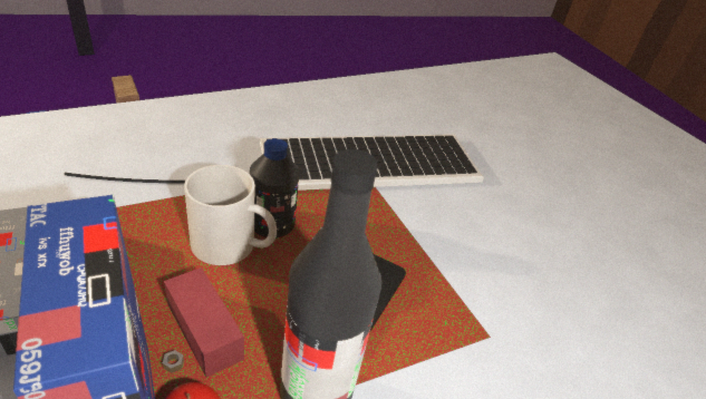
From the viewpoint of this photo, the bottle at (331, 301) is 38.5 centimeters away.
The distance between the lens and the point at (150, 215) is 70.5 centimeters.
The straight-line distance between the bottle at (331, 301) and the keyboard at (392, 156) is 51.3 centimeters.
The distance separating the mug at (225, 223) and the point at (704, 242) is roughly 74.2 centimeters.
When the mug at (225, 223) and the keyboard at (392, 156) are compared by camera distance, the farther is the keyboard.
